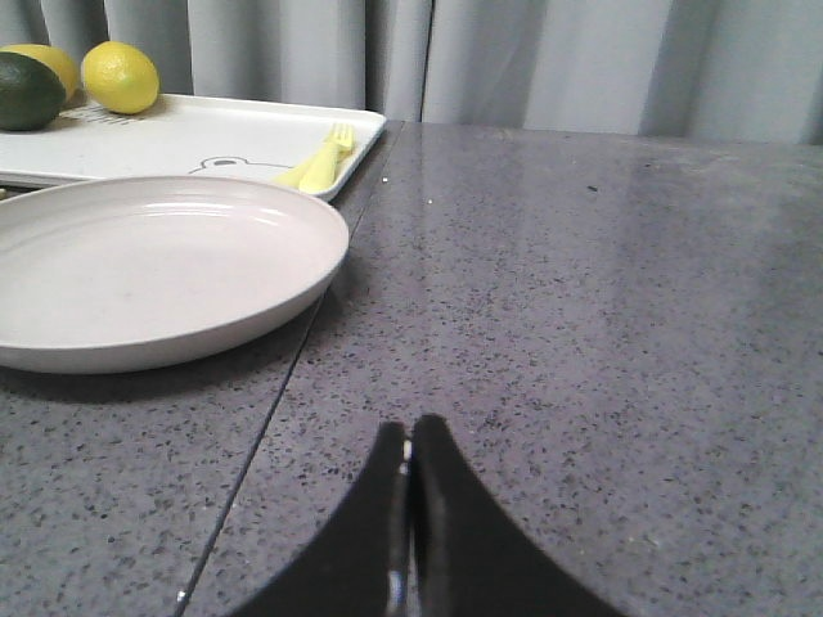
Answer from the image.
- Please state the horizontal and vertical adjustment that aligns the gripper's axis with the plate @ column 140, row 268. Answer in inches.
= 5.6 to the left and 1.3 down
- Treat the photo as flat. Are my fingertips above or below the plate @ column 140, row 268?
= below
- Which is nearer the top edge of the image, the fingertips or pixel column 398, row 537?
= the fingertips
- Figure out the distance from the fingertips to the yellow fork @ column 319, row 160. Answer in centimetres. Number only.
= 38.5
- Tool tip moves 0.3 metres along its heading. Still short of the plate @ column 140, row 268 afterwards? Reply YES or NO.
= NO
